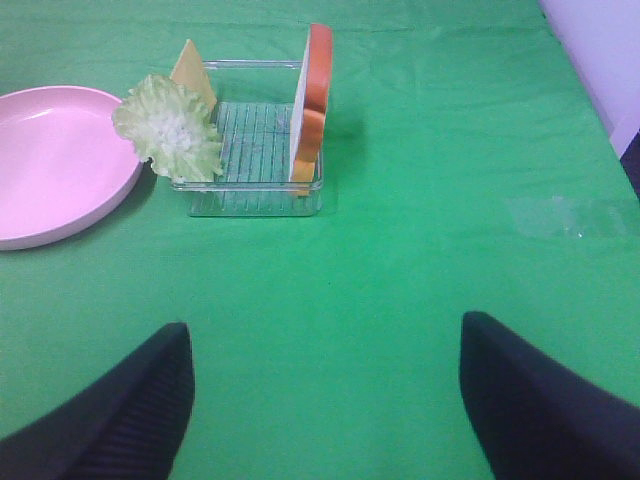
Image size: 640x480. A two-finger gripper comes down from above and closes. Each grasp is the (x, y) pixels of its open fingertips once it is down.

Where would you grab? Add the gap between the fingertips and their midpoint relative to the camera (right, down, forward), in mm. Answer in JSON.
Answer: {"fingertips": [[255, 193], [259, 219]], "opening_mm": 33, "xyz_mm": [-57, -14, 456]}

